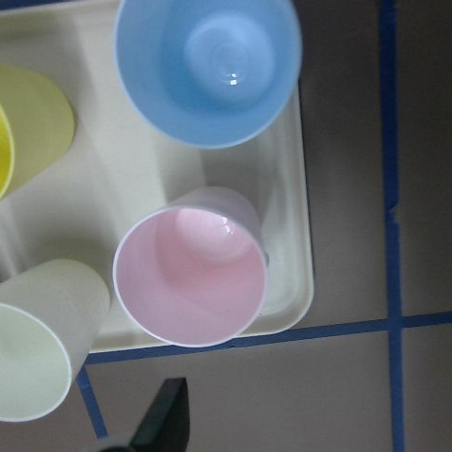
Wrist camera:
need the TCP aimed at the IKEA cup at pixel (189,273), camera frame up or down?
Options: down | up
up
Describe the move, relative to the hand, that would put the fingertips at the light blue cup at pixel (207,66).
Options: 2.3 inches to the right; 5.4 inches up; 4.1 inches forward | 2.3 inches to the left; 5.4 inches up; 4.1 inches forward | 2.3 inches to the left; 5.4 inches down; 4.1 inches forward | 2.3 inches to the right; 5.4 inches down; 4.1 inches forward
2.3 inches to the left; 5.4 inches up; 4.1 inches forward
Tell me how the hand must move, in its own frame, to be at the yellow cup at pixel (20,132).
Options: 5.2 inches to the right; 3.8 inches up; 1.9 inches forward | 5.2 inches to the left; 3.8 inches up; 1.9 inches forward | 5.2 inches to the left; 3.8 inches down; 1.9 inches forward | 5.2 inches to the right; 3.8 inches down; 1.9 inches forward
5.2 inches to the left; 3.8 inches up; 1.9 inches forward
